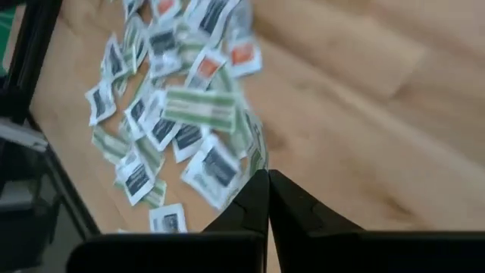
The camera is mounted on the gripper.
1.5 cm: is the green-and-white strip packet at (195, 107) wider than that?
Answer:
Yep
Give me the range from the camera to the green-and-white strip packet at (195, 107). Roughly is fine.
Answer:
Its depth is about 10 in.
